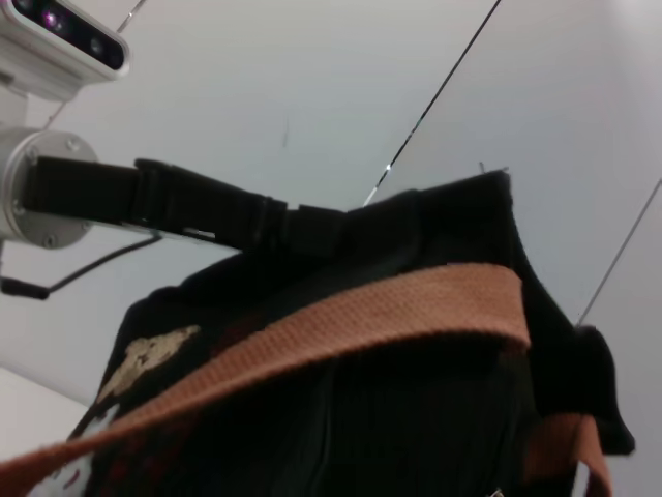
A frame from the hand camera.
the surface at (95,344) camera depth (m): 0.78
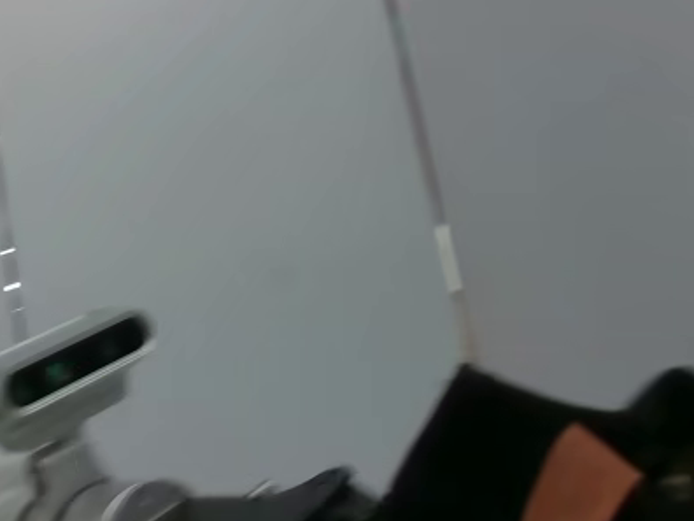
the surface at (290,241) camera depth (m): 0.96
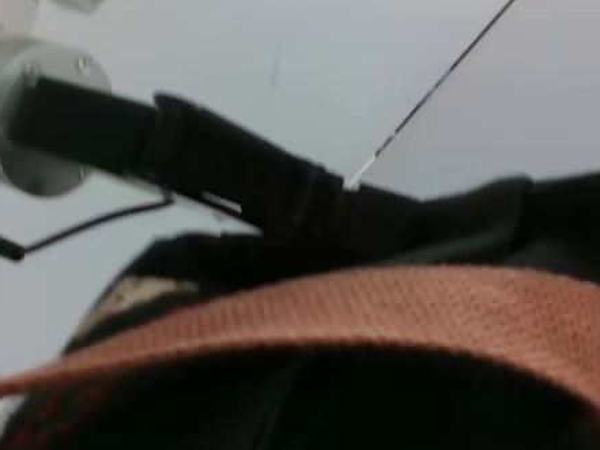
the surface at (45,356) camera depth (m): 0.84
